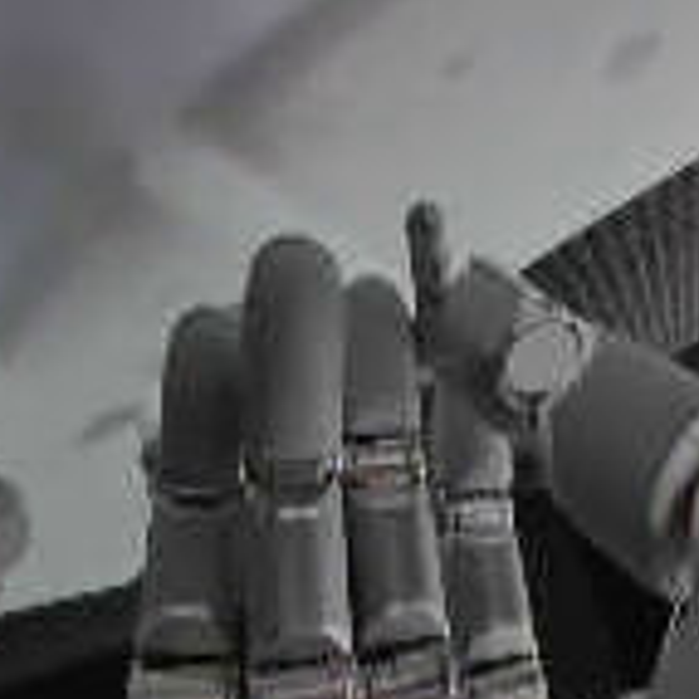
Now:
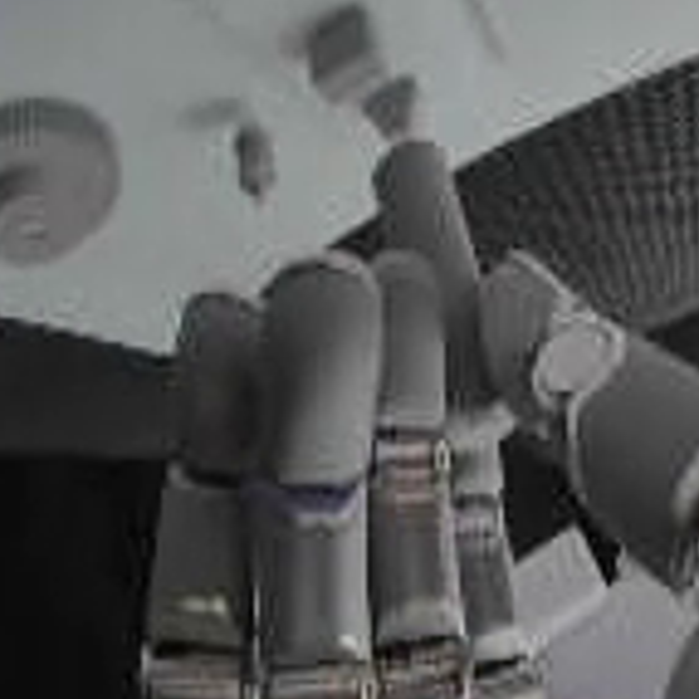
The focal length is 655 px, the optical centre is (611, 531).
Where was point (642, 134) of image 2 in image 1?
[595, 263]
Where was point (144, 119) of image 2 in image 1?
[42, 458]
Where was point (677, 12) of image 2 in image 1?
[620, 165]
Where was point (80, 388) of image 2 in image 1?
[45, 629]
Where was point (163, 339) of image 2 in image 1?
[119, 572]
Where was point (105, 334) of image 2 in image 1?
[58, 593]
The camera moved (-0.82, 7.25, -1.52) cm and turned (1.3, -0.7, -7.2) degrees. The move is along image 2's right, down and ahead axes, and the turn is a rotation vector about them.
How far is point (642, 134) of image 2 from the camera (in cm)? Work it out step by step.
Same point in image 1: (595, 263)
Lens distortion: too large to triangulate
Estimated depth ≈ 32.5 cm
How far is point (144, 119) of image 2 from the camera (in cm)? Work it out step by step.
Same point in image 1: (42, 458)
Lens distortion: too large to triangulate
Estimated depth ≈ 16.6 cm
